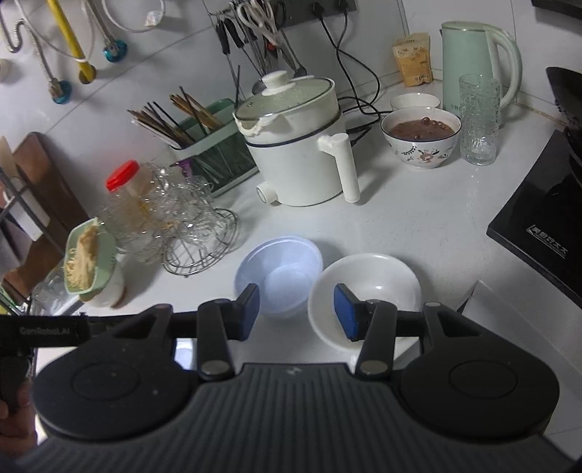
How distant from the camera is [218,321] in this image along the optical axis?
0.078 m

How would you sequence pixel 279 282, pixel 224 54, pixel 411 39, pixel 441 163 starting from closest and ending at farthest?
pixel 279 282 < pixel 441 163 < pixel 224 54 < pixel 411 39

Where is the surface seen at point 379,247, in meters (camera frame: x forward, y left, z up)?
(0.359, -0.118, -0.034)

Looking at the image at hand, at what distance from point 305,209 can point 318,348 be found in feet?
0.818

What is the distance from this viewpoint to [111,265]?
405mm

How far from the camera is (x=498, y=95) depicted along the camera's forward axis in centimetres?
31.3

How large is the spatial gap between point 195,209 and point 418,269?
1.085 feet

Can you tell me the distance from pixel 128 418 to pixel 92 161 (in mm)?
670

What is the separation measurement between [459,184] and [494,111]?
15.0 centimetres

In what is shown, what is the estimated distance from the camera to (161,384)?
46 millimetres

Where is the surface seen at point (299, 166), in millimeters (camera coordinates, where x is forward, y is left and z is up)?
(408, -7, 87)

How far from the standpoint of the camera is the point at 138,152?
1.794 feet

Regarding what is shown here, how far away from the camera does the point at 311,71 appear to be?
2.115 feet

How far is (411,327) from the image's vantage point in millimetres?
81

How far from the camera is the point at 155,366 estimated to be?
0.051m

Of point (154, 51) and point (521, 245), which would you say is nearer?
point (521, 245)

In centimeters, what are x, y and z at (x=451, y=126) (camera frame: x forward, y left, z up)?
(42.4, -29.6, 18.3)

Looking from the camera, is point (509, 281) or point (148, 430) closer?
point (148, 430)

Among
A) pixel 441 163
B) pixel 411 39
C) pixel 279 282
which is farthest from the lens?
pixel 411 39

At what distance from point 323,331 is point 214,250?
0.269 m

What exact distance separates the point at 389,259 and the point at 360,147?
34.4cm

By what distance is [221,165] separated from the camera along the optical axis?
1.851 ft

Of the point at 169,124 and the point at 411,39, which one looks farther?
the point at 411,39
